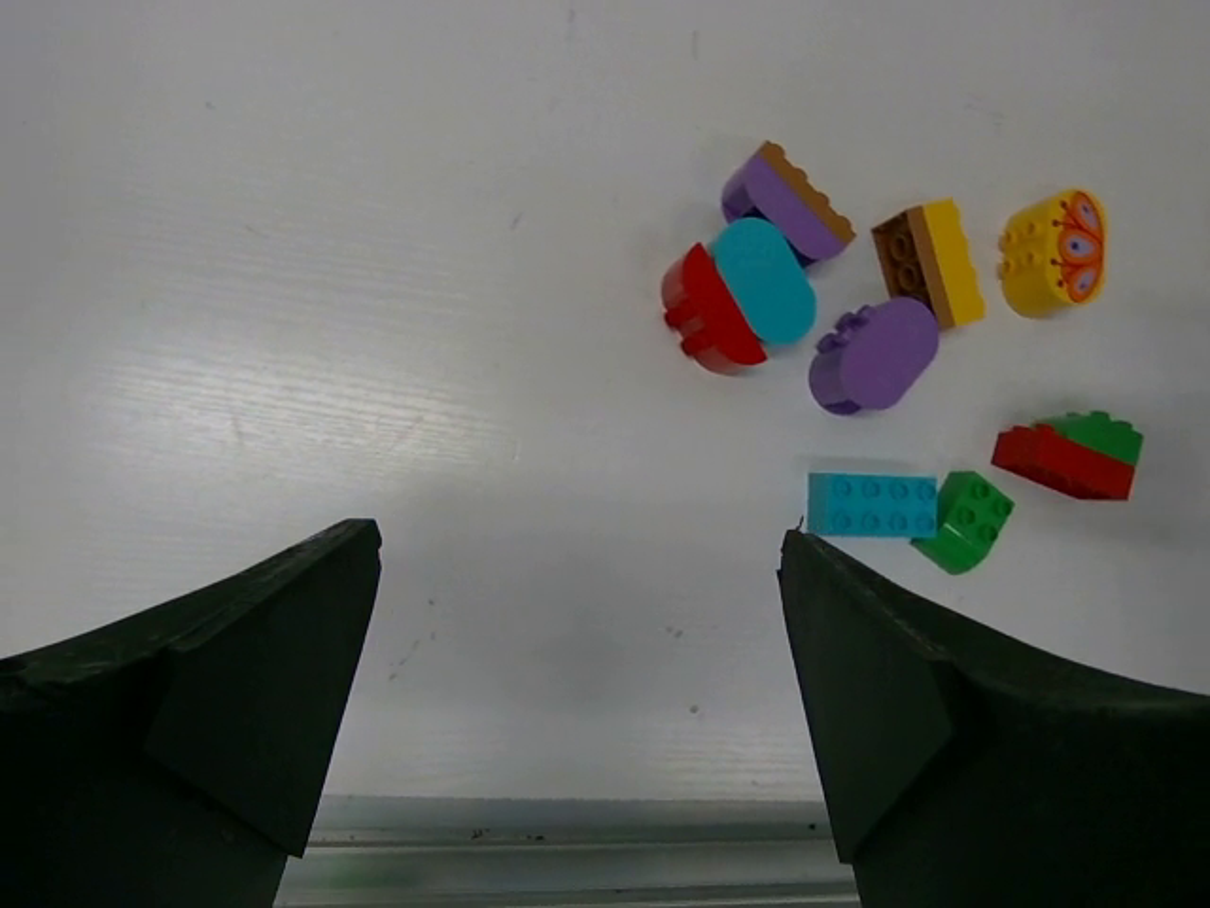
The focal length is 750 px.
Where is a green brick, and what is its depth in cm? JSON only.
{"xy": [972, 509], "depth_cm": 38.2}
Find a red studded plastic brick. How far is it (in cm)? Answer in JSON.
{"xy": [1031, 453], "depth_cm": 38.5}
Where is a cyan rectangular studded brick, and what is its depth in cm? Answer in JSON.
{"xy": [846, 502], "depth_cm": 36.7}
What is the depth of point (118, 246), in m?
0.311
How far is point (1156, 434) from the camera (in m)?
0.436
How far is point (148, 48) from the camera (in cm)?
31.5
